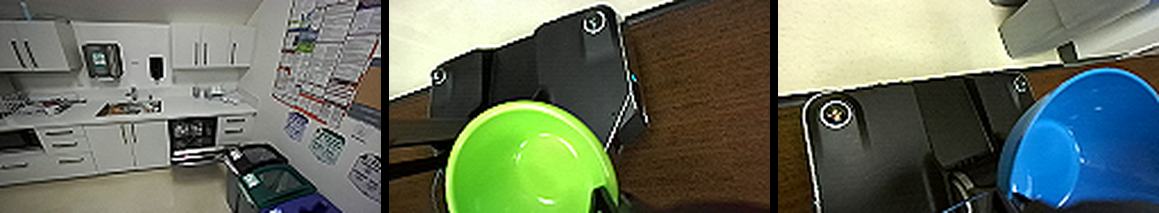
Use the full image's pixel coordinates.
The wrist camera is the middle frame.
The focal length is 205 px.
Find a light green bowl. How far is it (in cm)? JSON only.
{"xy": [530, 164], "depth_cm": 17.8}
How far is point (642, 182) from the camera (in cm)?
67.4
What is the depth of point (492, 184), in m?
0.166
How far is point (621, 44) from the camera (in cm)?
47.1
